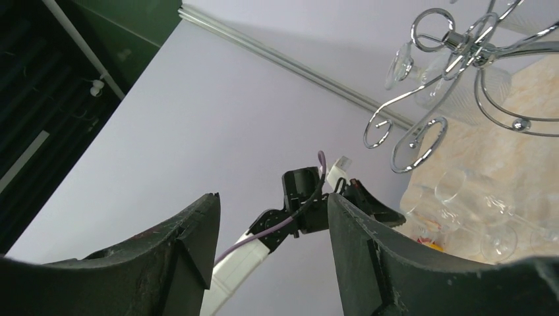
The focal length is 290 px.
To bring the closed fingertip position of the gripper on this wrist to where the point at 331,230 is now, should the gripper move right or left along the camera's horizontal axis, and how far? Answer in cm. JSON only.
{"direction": "right", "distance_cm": 2.9}

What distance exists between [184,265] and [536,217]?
1.890 ft

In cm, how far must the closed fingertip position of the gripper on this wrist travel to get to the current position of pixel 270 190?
73.9

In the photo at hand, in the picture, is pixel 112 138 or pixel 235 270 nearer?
pixel 235 270

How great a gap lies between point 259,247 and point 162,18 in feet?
4.182

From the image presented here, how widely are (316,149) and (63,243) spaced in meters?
0.772

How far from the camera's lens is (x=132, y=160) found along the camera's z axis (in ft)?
2.750

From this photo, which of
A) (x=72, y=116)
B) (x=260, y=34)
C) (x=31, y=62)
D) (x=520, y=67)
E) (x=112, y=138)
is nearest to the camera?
(x=520, y=67)

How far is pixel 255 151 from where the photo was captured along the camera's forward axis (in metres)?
0.907

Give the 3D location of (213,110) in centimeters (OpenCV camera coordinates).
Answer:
(-21.4, -15.8, 91.7)

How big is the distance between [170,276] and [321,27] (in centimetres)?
84.5

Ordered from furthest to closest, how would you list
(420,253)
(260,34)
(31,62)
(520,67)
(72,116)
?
1. (72,116)
2. (31,62)
3. (260,34)
4. (520,67)
5. (420,253)

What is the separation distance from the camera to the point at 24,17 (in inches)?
64.77

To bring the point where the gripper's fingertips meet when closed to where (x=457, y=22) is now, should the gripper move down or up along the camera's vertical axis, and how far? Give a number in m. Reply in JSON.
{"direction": "up", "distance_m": 0.325}

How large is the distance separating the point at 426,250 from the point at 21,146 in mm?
2586

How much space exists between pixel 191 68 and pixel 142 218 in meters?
0.499

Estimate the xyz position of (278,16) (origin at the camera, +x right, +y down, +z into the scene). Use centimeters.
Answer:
(-0.4, -42.3, 83.4)

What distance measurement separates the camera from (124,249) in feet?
0.253

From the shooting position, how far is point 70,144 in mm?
2312

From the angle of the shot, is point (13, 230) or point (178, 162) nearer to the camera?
point (178, 162)

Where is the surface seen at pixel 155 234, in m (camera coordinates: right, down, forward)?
(-0.040, 0.024, 0.091)

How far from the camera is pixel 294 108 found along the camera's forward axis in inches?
38.04

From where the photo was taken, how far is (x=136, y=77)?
2134 mm

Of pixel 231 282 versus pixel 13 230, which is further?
pixel 13 230

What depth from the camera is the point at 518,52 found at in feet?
0.712

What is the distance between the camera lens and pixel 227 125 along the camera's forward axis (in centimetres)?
91.3

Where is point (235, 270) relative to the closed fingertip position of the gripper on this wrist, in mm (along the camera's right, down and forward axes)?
(-71, 168, 336)
